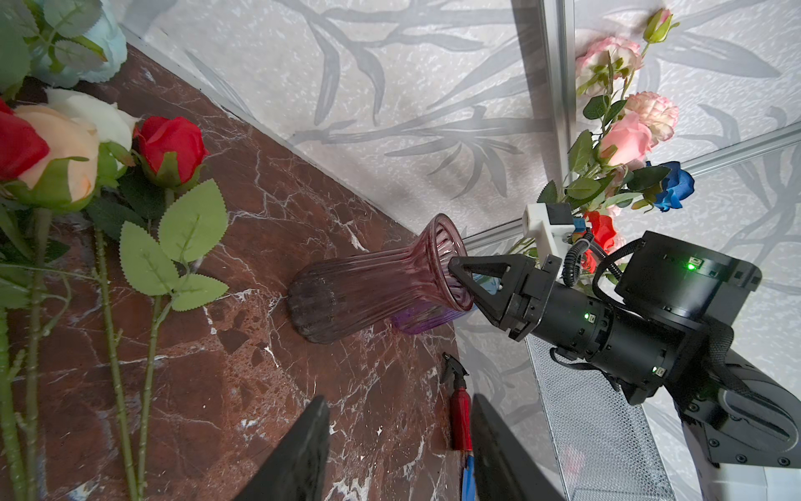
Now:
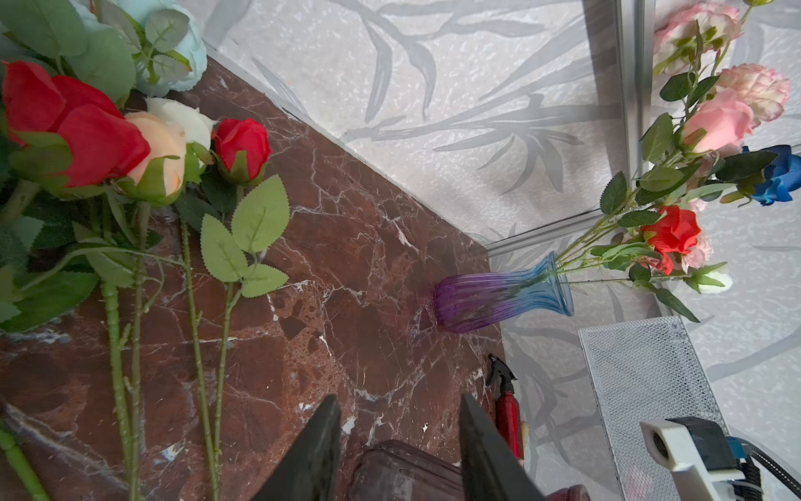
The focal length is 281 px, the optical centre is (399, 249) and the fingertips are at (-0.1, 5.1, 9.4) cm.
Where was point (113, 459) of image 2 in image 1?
out of view
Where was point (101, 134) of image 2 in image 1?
out of view
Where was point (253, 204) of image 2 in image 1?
[184, 210]
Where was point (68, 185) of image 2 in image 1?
out of view
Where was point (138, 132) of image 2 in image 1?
[32, 130]
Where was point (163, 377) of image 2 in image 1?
[71, 408]
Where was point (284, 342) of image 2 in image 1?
[224, 356]
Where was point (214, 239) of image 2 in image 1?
[137, 249]
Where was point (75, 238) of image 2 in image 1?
out of view
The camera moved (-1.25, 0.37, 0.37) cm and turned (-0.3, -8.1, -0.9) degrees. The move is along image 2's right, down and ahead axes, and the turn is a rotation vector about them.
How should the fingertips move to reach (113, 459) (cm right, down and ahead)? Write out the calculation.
Same point in image 1: out of view, so can't triangulate
Depth by eye ≈ 18.6 cm
Right of the camera ≈ -19.0 cm
Down from the camera ≈ 13.0 cm
Offset = (right, down, depth) - fingertips = (-19.0, 13.0, 18.6) - (-0.1, 5.1, 9.4) = (-18.9, 7.9, 9.2) cm
Would closing now pinch that exact spot? no
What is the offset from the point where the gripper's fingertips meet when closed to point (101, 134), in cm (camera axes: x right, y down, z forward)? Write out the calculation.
Same point in image 1: out of view, so can't triangulate
Depth by eye ≈ 16.0 cm
Right of the camera ≈ -17.0 cm
Down from the camera ≈ -6.1 cm
Offset = (right, down, depth) - fingertips = (-17.0, -6.1, 16.0) - (-0.1, 5.1, 9.4) = (-16.9, -11.2, 6.6) cm
Would closing now pinch that exact spot? no
